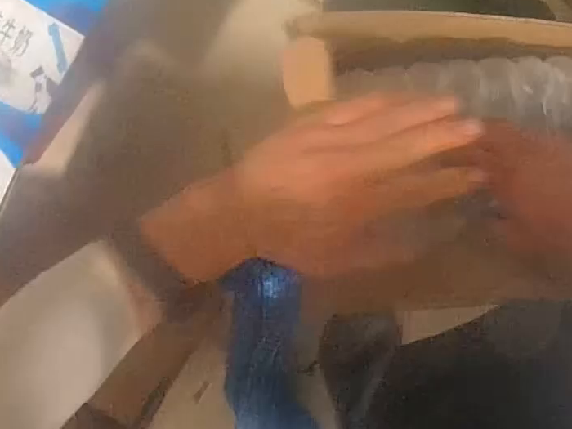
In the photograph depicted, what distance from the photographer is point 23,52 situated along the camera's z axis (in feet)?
1.45

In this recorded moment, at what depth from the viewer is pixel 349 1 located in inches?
23.15

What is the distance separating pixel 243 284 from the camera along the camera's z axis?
2.154ft

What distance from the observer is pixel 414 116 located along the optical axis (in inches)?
11.78

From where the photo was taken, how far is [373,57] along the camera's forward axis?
36.7 cm

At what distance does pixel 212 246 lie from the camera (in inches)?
12.82

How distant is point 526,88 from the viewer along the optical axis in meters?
0.34

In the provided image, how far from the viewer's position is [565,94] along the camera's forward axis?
339mm

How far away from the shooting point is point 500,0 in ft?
1.83
